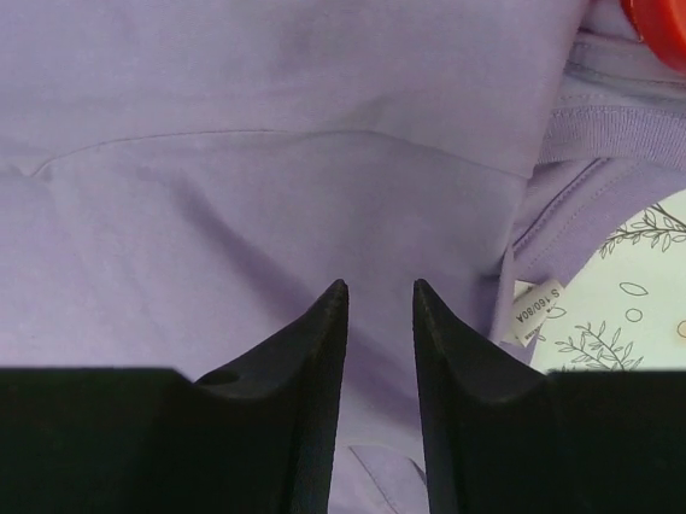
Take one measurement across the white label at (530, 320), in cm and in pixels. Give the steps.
Real size ≈ 2.4 cm
Endpoints: (525, 346), (539, 286)
Apparent size = √((539 - 525)² + (346 - 286)²) = 62 px
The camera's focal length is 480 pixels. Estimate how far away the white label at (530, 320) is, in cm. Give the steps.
Depth = focal length · real size / apparent size = 480 · 2.4 / 62 = 18.6 cm
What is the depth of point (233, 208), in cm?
18.0
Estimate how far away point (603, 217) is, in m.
0.171
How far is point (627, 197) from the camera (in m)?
0.169
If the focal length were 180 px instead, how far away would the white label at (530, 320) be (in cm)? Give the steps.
Depth = focal length · real size / apparent size = 180 · 2.4 / 62 = 7.0 cm
